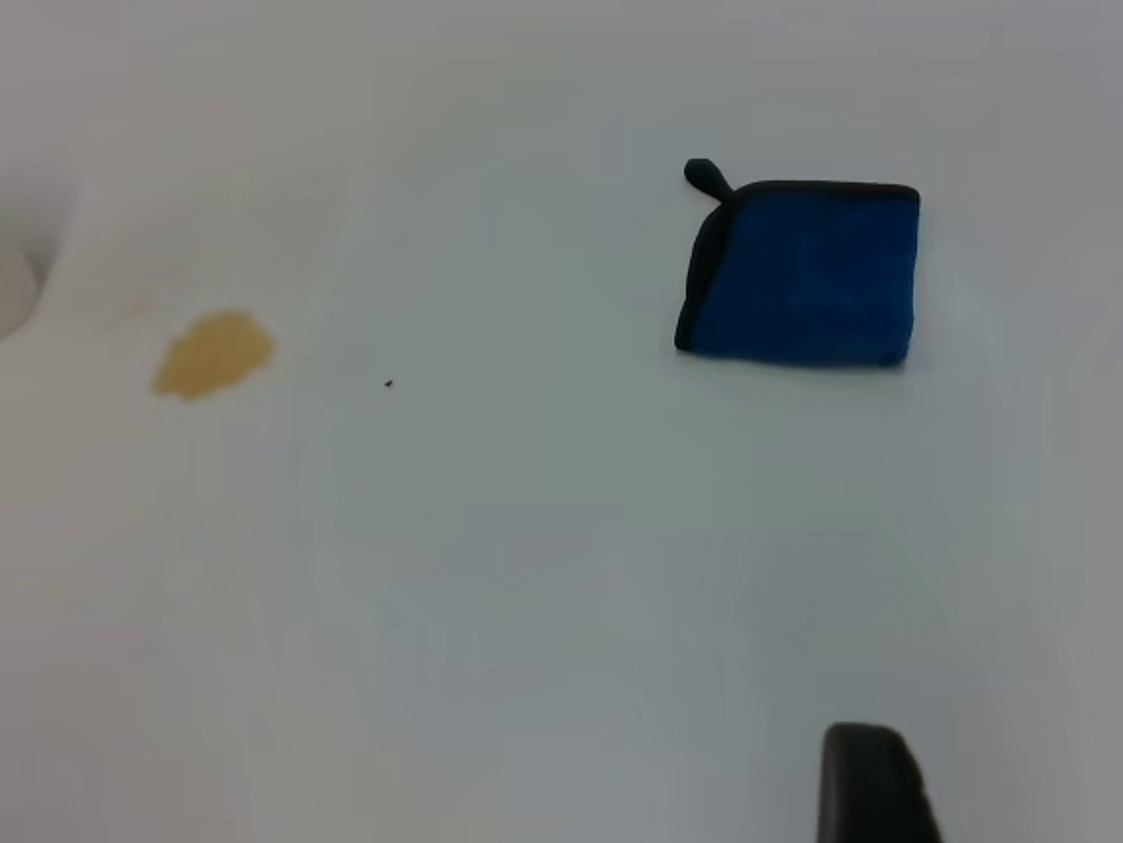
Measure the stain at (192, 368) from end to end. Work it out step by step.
Physical size ≈ 6.1 cm
Edge pixels: (157, 393), (257, 324)
Apparent size = √((257 - 157)² + (393 - 324)²) = 121 px
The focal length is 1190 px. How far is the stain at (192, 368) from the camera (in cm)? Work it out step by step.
Distance from the camera = focal length × physical size / apparent size = 1190 × 6.1 / 121 = 60.0 cm
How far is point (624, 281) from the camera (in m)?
0.625
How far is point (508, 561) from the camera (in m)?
0.540
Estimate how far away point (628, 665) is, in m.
0.510
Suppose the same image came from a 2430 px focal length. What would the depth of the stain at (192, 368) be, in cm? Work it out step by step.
Distance from the camera = focal length × physical size / apparent size = 2430 × 6.1 / 121 = 122.5 cm
